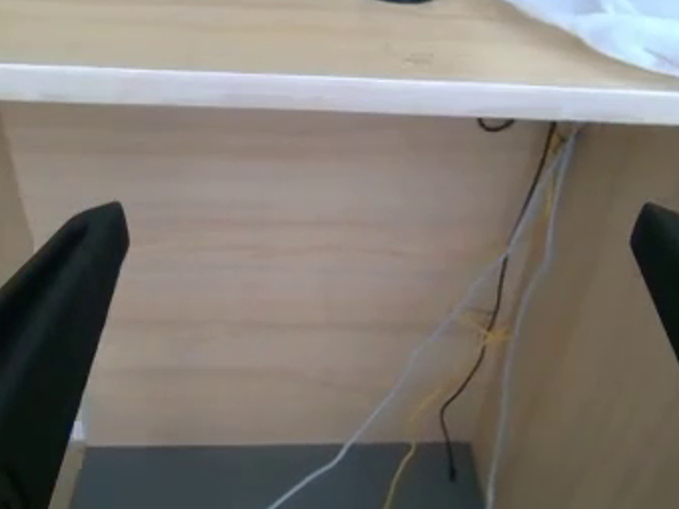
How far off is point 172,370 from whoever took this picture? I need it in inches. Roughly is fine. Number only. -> 41
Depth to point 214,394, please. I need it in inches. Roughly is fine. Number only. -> 43
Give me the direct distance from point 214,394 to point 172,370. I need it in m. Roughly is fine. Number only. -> 0.09
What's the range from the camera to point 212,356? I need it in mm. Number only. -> 1034
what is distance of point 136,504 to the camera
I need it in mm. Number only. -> 1061
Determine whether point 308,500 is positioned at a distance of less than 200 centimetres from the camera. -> yep
